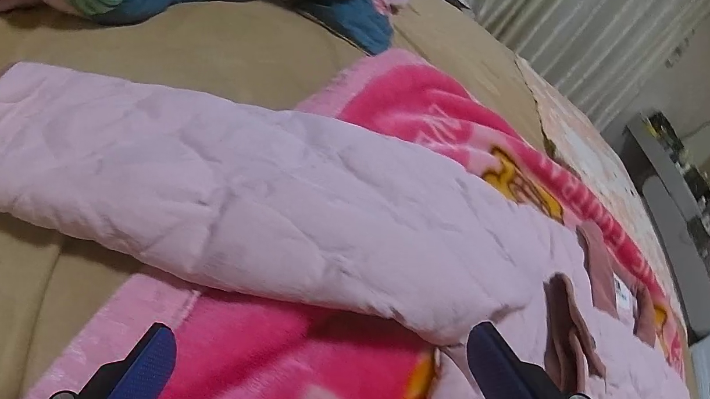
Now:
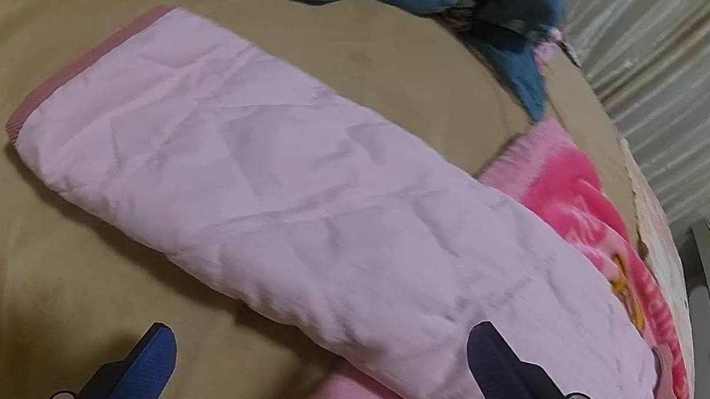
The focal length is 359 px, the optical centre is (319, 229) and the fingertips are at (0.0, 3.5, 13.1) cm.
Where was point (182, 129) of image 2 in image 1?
[18, 136]
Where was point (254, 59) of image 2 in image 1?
[71, 79]
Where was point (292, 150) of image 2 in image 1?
[82, 127]
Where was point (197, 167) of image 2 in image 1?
[23, 154]
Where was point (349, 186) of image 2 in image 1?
[121, 137]
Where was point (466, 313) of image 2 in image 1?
[218, 196]
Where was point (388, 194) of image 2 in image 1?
[159, 135]
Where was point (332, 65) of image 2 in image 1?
[145, 64]
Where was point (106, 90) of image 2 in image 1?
out of view
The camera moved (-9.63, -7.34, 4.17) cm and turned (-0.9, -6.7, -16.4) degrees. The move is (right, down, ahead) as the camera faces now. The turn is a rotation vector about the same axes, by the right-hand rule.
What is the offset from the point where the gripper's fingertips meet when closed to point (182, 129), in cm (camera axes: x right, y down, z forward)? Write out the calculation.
Match in image 1: (18, 136)
Lens distortion: too large to triangulate
Estimated depth ~ 15.9 cm
Right of the camera ~ -6.6 cm
Down from the camera ~ -4.8 cm
From the fingertips = (right, down, depth) - fingertips = (-6.6, -4.8, 15.9) - (0.0, 3.5, 13.1) = (-6.6, -8.3, 2.8) cm
If I closed now, would that point be between the fingertips? no
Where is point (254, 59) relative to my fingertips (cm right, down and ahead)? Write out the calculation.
Match in image 1: (71, 79)
Lens distortion: too large to triangulate
Estimated depth ~ 20.0 cm
Right of the camera ~ -3.9 cm
Down from the camera ~ -10.4 cm
From the fingertips = (right, down, depth) - fingertips = (-3.9, -10.4, 20.0) - (0.0, 3.5, 13.1) = (-3.9, -13.9, 6.9) cm
If I closed now, would that point be between the fingertips? no
